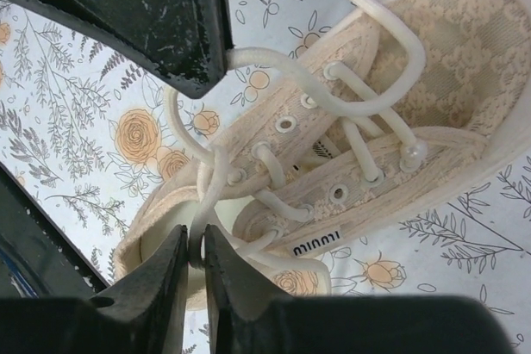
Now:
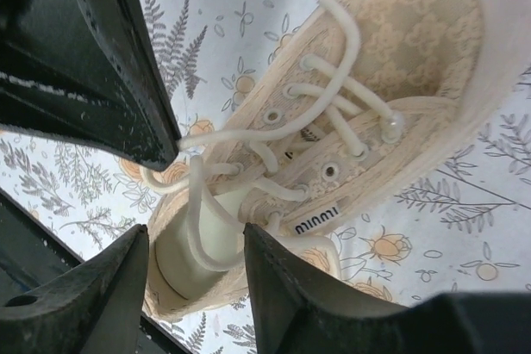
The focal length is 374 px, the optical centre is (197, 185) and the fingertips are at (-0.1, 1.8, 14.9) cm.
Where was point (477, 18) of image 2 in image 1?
[528, 51]
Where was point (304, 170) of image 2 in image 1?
[312, 188]
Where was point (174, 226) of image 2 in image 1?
[161, 225]
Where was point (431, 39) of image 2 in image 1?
[471, 65]
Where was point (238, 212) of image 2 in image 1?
[234, 223]
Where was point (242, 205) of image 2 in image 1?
[240, 216]
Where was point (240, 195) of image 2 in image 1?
[238, 206]
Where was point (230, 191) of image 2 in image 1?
[229, 199]
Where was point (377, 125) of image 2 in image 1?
[396, 151]
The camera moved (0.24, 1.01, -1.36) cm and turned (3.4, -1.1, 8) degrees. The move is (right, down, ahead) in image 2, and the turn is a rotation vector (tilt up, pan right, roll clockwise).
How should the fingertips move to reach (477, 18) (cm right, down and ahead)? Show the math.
Same point in image 1: (528, 51)
Lens distortion: small
Without the rotation = (528, 51) rotated by (-3.4, 1.1, -8) degrees = (513, 29)
Parallax in x = 513 − 477 = 36 px
Pixels from centre = 513 − 197 = 316 px
Depth = (focal length × move right − pixels from centre × move ahead) / parallax = (374 × 0.24 − 316 × (-1.36)) / 36 = (89.76 − (-429.76)) / 36 = 519.52 / 36 = 14.4 cm
Right of the camera = (x − centre x) × depth / focal length = (477 − 197) × 14.4 / 374 = 10.8 cm
Down from the camera = (y − centre y) × depth / focal length = (18 − 185) × 14.4 / 374 = -6.4 cm
Offset = (right, down, depth) − fingertips = (10.8, -6.4, 14.4) − (-0.1, 1.8, 14.9) = (10.9, -8.2, -0.5) cm
Between the fingers? no
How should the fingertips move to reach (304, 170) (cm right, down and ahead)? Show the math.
Same point in image 1: (312, 188)
Lens distortion: small
Without the rotation = (312, 188) rotated by (-3.4, 1.1, -8) degrees = (321, 194)
Parallax in y = 194 − 170 = 24 px
Pixels from centre = 194 − 185 = 9 px
Depth = (focal length × move down − pixels from centre × move ahead) / parallax = (374 × 1.01 − 9 × (-1.36)) / 24 = (377.74 − (-12.24)) / 24 = 389.98 / 24 = 16.2 cm
Right of the camera = (x − centre x) × depth / focal length = (304 − 197) × 16.2 / 374 = 4.6 cm
Down from the camera = (y − centre y) × depth / focal length = (170 − 185) × 16.2 / 374 = -0.6 cm
Offset = (right, down, depth) − fingertips = (4.6, -0.6, 16.2) − (-0.1, 1.8, 14.9) = (4.7, -2.4, 1.3) cm
Between the fingers? no
